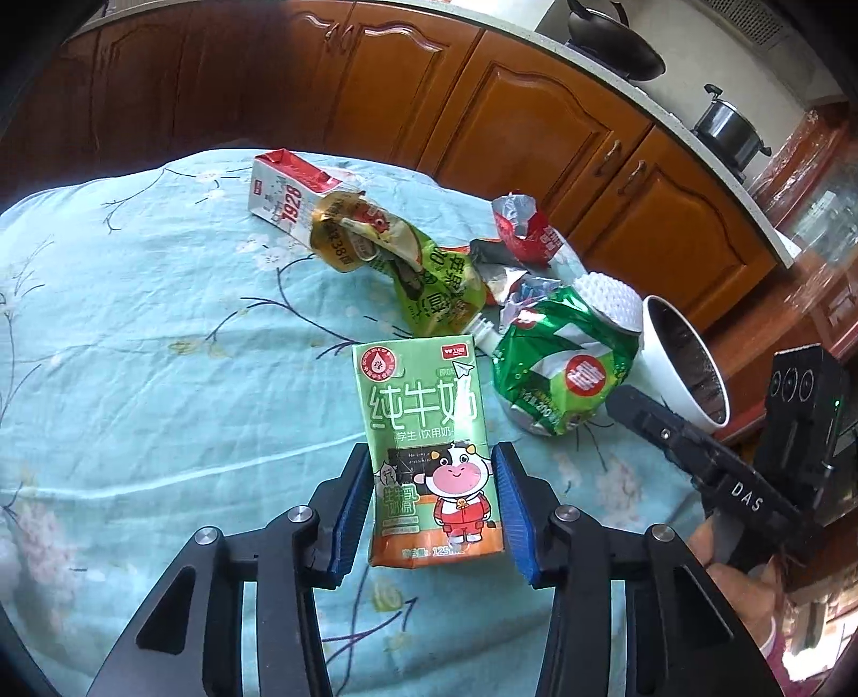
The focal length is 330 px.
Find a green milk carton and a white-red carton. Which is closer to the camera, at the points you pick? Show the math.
Green milk carton: pixel (424, 440), depth ≈ 10.7 cm
White-red carton: pixel (285, 193), depth ≈ 20.2 cm
Depths: 10.7 < 20.2
Answer: green milk carton
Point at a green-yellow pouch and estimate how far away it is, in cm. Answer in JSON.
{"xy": [424, 279], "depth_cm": 20.5}
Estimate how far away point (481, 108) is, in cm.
65.6
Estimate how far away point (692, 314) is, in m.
0.70
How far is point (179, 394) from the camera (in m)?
0.14
